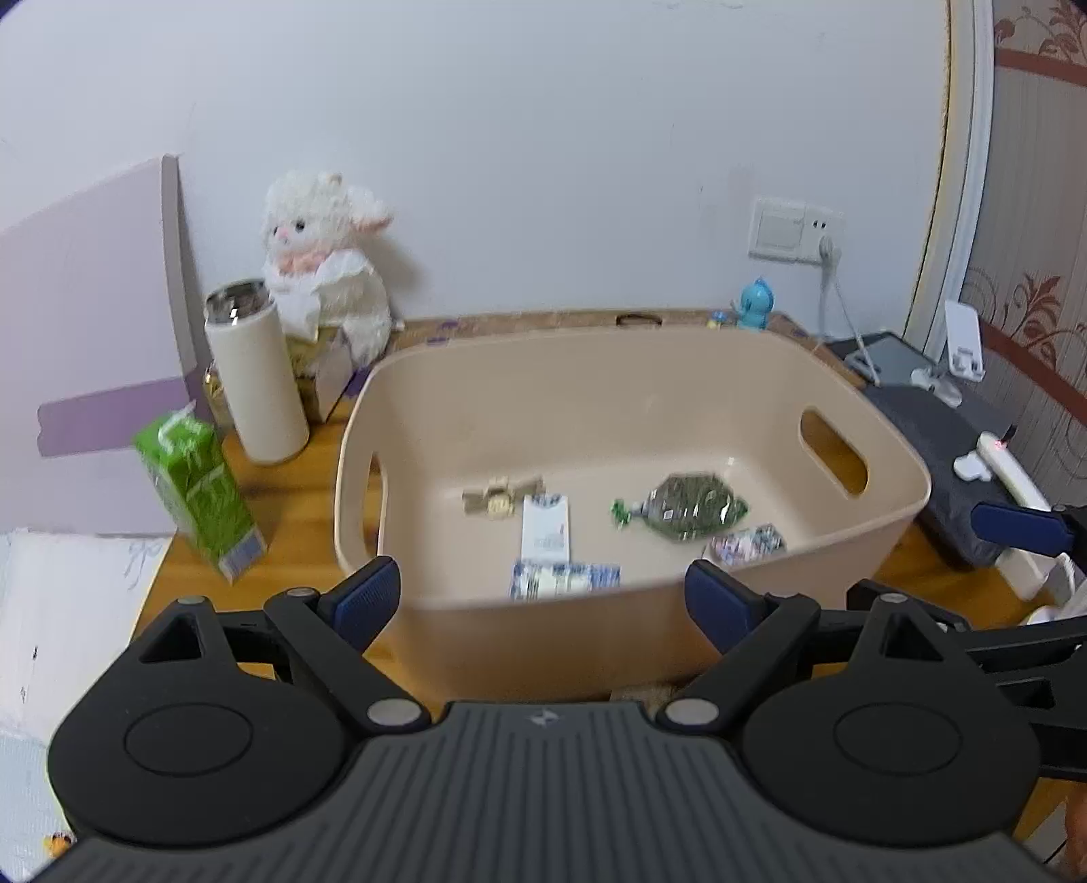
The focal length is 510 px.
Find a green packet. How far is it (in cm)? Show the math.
Pixel: (692, 506)
Endpoints: (612, 510), (747, 504)
Span in the image = sqrt((747 - 612)^2 + (510 - 504)^2) = 135 px
Real span: about 9.6 cm
Depth = focal length * real span / span in the image = 510 * 9.6 / 135 = 36.3 cm
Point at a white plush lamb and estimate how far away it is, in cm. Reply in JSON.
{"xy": [327, 259], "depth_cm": 48.4}
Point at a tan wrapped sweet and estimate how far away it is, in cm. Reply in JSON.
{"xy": [499, 496], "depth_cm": 35.9}
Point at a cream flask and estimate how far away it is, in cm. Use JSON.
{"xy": [255, 373], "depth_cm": 35.9}
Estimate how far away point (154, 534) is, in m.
0.626
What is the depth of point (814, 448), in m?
0.434
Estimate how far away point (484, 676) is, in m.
0.203
